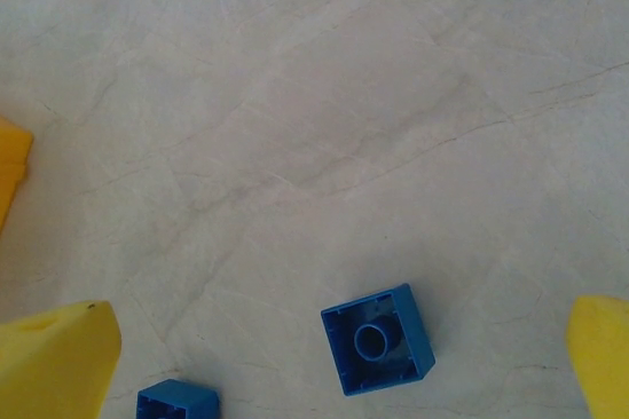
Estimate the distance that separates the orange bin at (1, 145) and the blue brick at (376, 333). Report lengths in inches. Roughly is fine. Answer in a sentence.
Measured point to point, the orange bin at (1, 145) and the blue brick at (376, 333) are 11 in apart.

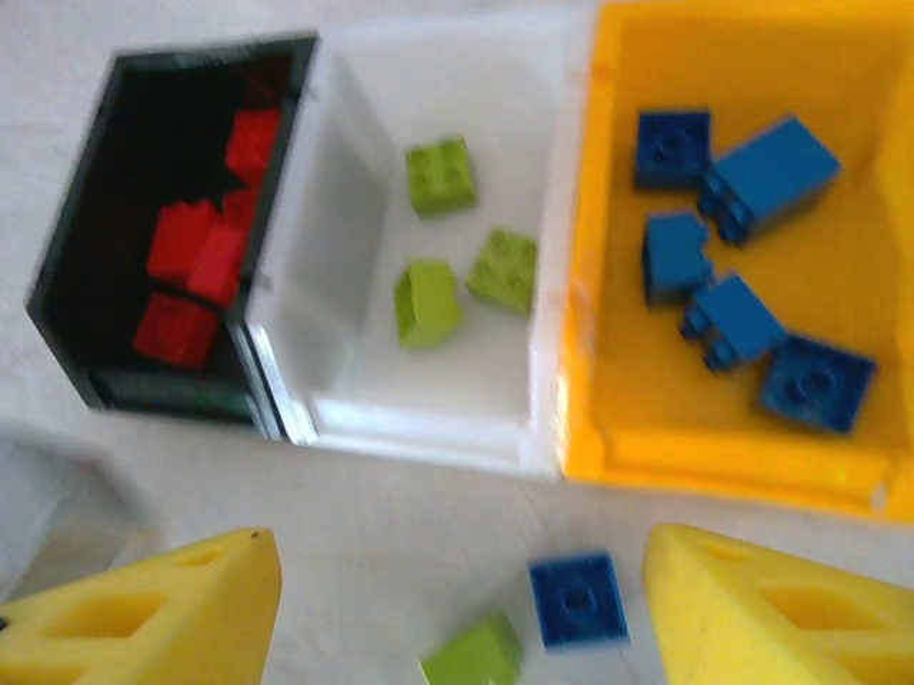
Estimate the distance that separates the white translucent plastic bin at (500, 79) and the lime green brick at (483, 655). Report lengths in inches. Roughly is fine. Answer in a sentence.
Measured point to point, the white translucent plastic bin at (500, 79) and the lime green brick at (483, 655) are 9 in apart.

